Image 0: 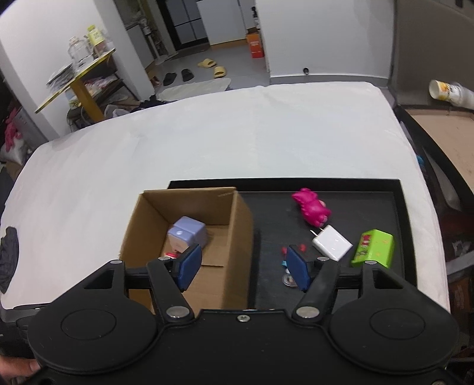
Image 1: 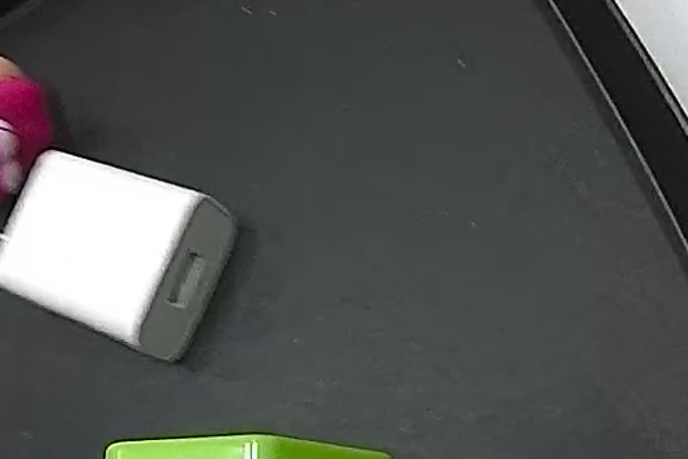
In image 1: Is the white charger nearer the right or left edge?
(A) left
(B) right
(A)

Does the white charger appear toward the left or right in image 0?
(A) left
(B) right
(B)

